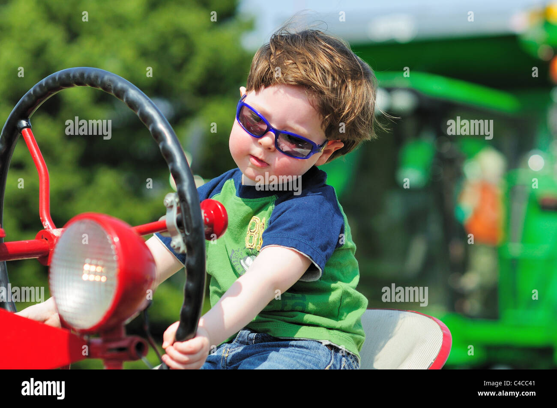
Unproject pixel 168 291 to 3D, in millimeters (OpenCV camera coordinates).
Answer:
(-1015, 808, 5277)

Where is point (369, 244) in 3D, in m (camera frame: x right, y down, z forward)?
(0.87, 0.38, 5.48)

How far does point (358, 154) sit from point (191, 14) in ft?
7.80

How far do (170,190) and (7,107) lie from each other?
165cm

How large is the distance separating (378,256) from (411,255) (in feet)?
1.42

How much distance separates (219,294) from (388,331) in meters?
0.46

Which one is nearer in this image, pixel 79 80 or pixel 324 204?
pixel 79 80

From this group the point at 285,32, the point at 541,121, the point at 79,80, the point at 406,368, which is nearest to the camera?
the point at 79,80

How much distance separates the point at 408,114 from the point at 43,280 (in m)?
3.45

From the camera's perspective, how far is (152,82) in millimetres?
5699

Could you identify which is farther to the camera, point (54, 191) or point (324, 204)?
point (54, 191)

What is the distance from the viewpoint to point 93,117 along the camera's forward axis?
517 centimetres

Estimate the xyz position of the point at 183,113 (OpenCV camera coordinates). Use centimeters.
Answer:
(-100, -95, 600)

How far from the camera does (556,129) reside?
186 inches

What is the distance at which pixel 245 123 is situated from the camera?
123cm

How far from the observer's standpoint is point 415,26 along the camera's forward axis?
513 cm

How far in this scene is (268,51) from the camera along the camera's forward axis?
1.42 meters

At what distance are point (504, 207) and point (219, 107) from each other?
287 centimetres

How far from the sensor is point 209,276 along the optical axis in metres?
1.84

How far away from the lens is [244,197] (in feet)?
4.60

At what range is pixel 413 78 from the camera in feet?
15.1

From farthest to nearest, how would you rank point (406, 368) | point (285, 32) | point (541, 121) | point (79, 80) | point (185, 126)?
point (185, 126), point (541, 121), point (285, 32), point (406, 368), point (79, 80)
